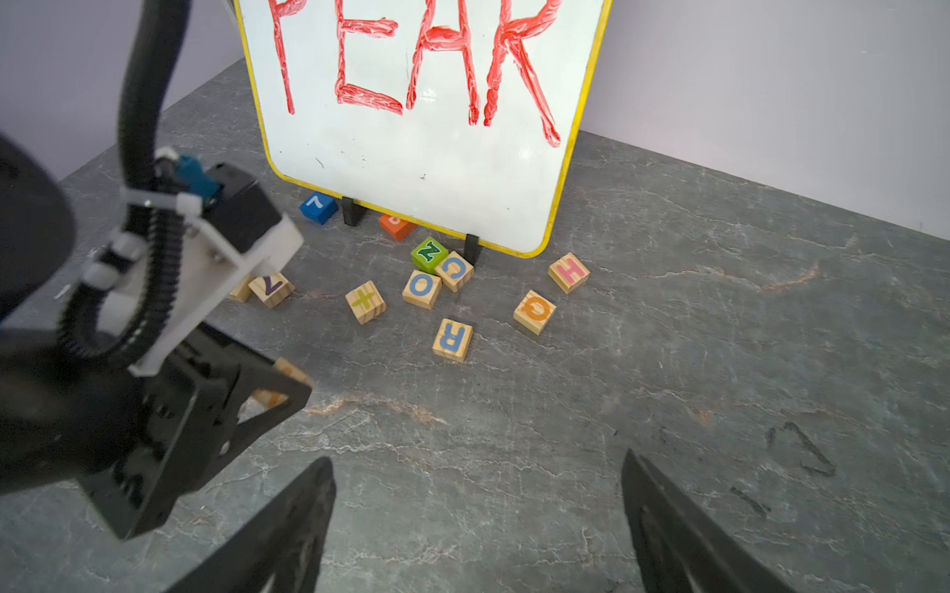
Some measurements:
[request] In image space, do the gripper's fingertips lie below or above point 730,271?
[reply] below
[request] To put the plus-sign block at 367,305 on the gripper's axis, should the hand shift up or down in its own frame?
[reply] down
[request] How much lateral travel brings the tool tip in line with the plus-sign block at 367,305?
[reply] left: 11 cm
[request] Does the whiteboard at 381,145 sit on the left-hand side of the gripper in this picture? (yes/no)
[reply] yes
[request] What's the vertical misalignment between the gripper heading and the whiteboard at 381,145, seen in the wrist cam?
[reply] up: 6 cm
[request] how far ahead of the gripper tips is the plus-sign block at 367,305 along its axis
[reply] 22 cm
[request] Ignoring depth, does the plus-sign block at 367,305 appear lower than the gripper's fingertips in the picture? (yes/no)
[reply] no
